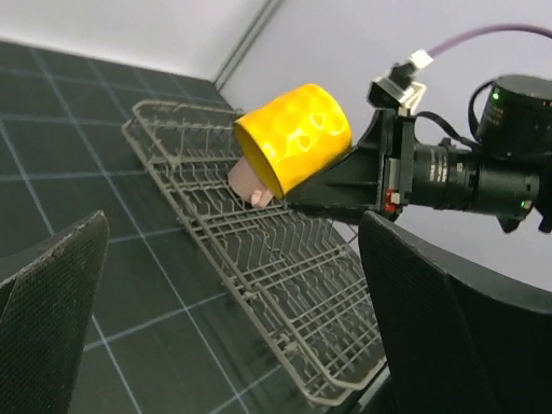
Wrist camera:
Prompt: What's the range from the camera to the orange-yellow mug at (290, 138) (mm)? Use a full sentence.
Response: The camera is separated from the orange-yellow mug at (290, 138) by 368 mm.

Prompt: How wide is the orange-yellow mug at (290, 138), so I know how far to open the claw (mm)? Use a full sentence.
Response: From the image, the width of the orange-yellow mug at (290, 138) is estimated at 102 mm.

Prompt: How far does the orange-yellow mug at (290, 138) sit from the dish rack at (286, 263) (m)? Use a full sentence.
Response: The real-world distance between the dish rack at (286, 263) and the orange-yellow mug at (290, 138) is approximately 0.334 m.

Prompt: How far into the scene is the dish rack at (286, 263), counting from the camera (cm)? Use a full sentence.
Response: In camera coordinates, the dish rack at (286, 263) has a depth of 65.4 cm.

